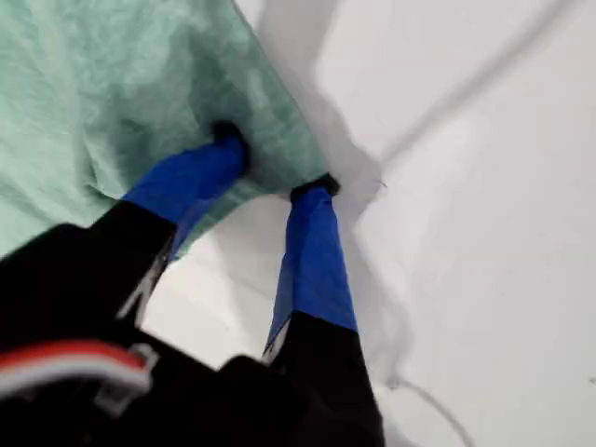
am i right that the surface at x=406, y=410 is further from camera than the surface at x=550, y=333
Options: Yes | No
Yes
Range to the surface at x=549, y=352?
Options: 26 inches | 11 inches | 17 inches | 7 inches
7 inches
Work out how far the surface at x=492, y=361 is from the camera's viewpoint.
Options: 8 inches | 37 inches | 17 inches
8 inches
